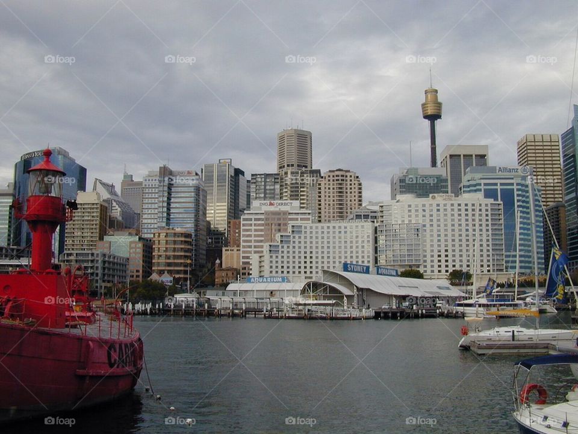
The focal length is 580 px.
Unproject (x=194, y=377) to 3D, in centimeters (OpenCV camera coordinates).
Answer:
(-643, 1089, 3953)

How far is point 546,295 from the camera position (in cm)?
6744

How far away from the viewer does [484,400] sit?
3281 cm

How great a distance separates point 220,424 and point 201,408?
10.6 ft

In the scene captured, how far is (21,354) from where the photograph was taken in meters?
21.6

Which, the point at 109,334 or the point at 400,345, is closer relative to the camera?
the point at 109,334

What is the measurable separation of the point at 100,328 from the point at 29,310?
5.32 metres

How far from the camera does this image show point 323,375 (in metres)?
41.1

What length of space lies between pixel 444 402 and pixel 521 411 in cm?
1093

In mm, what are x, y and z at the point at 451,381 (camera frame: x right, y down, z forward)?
(10773, 10933, 38688)

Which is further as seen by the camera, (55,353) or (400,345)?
(400,345)

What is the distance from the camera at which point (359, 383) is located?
38.0 metres

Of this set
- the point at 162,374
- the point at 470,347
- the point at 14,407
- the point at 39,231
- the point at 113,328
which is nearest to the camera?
the point at 14,407

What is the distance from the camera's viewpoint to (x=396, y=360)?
49.4m

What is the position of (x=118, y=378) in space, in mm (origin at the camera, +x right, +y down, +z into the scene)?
(-8312, 7872, 28375)

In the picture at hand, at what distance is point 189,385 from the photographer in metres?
36.5

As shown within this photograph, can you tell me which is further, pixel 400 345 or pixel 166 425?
pixel 400 345

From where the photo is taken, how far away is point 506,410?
99.5ft

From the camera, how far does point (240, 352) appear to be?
54.8m

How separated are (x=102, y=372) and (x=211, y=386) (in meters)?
11.4

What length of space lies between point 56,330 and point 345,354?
112 ft

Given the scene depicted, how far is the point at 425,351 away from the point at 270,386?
24.1 m

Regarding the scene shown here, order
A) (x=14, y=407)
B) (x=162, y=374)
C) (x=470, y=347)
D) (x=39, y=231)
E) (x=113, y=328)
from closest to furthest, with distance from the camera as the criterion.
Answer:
(x=14, y=407) < (x=39, y=231) < (x=113, y=328) < (x=162, y=374) < (x=470, y=347)
